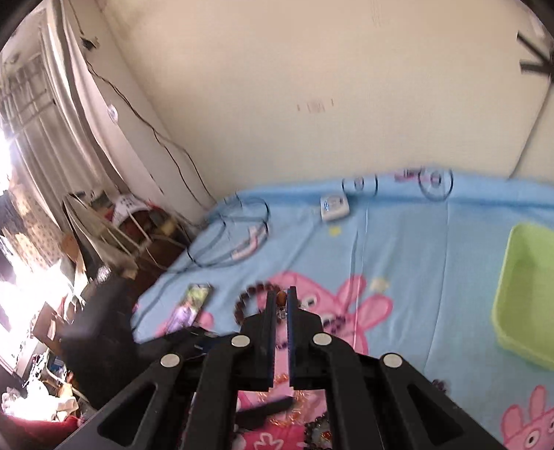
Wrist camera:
Along the camera's viewing axis, point (434, 212) is 33 centimetres out.
Along the camera's viewing axis, point (392, 113) is 33 centimetres out.
Along the camera's viewing axis, point (386, 349) is 21 centimetres out.
Along the camera's viewing axis, point (197, 262) is 56 centimetres out.
Along the camera's viewing axis, point (427, 276) is 25 centimetres out.
